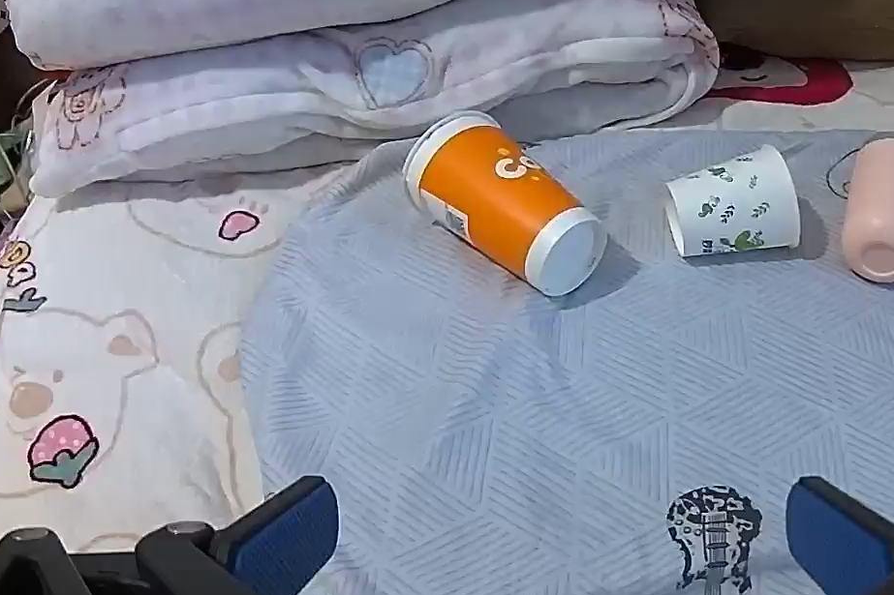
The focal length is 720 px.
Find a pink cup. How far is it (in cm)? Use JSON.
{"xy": [886, 196], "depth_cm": 44.8}
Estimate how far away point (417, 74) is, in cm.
57.5
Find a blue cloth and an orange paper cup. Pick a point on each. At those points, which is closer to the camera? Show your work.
Blue cloth: pixel (526, 459), depth ≈ 40.0 cm
Orange paper cup: pixel (473, 179), depth ≈ 47.2 cm
Compare the depths: 40.0 < 47.2
Closer: blue cloth
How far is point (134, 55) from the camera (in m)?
0.522
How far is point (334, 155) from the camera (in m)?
0.616
